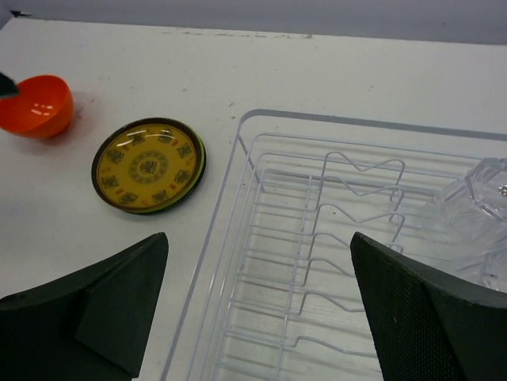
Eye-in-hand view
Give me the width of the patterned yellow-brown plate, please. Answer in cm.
15.3 centimeters.

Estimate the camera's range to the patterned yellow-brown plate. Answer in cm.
43.4 centimeters.

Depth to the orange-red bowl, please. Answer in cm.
49.6 centimeters.

